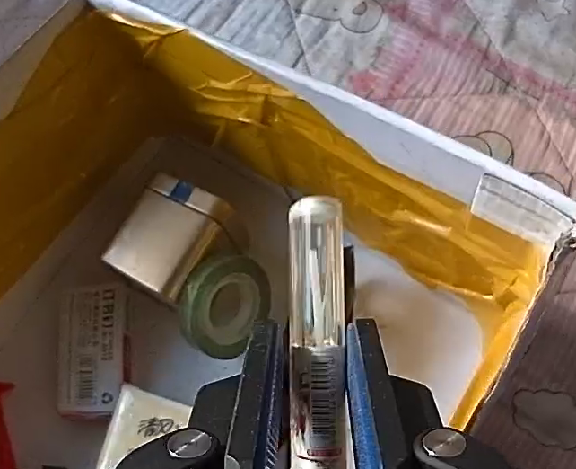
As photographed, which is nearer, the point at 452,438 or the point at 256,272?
the point at 452,438

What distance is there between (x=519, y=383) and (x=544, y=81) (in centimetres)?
17.8

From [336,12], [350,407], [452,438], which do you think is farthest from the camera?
[336,12]

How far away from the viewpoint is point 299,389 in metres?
0.113

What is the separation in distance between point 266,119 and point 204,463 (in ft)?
0.522

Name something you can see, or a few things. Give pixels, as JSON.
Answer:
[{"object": "clear-capped tube", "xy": [317, 344]}]

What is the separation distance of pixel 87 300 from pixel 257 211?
0.101 meters

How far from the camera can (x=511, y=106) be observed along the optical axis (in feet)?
0.961

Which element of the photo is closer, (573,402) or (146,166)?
(573,402)

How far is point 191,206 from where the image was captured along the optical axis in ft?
0.813

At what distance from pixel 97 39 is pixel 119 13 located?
0.026m

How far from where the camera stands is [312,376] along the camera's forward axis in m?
0.113

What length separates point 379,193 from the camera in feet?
0.693

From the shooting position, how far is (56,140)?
0.821 feet

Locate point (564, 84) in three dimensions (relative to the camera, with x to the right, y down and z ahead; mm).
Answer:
(165, -88, 293)

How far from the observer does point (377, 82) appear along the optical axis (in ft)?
1.038

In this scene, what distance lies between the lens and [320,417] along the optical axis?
0.111 meters

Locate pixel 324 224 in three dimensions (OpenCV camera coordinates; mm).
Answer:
(8, -2, 121)
